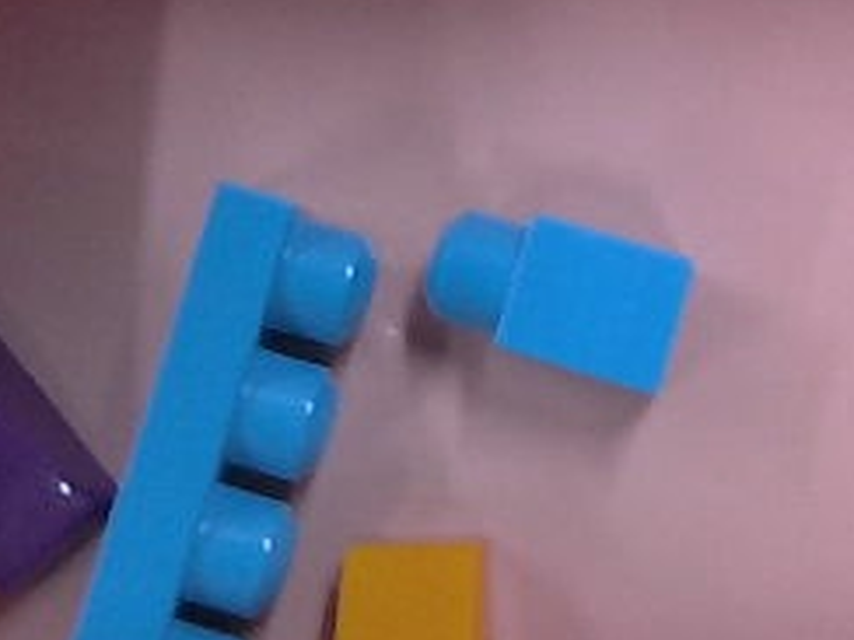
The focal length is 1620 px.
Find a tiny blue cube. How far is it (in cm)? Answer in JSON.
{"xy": [575, 299], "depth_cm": 36.2}
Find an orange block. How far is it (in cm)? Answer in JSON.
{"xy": [411, 596], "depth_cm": 36.1}
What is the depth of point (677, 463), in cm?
38.6
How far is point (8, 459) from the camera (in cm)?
36.8
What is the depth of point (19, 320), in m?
0.399
